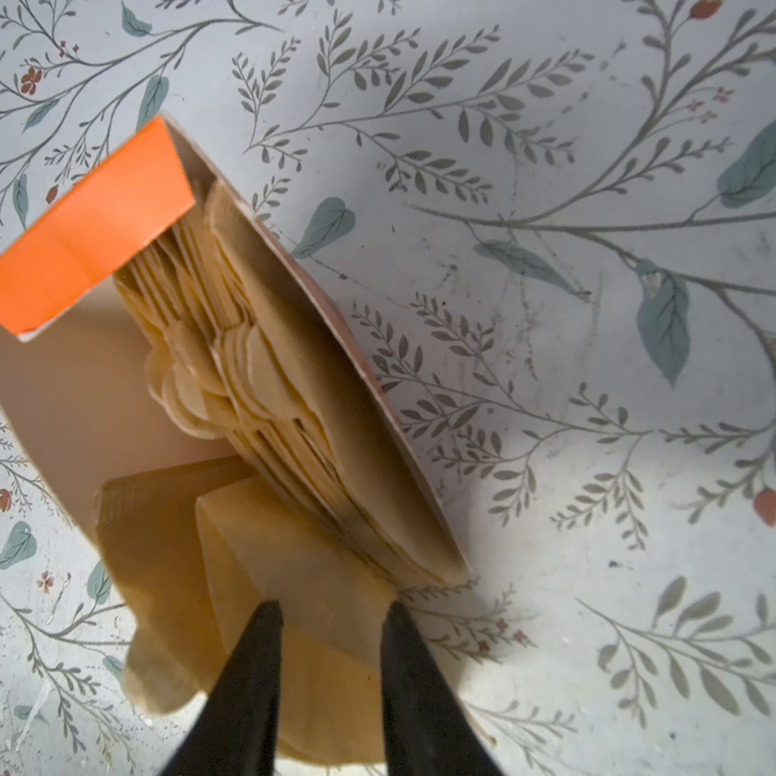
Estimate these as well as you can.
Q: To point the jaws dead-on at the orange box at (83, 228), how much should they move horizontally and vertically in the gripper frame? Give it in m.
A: Left: 0.046 m, then up: 0.074 m.
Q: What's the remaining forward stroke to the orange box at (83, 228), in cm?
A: 2.5 cm.
